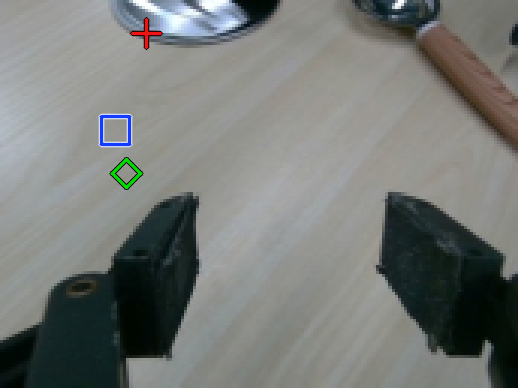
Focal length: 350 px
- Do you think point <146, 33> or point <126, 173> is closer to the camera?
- point <126, 173>
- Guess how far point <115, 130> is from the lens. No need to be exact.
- 23 cm
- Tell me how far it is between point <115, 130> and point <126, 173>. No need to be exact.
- 4 cm
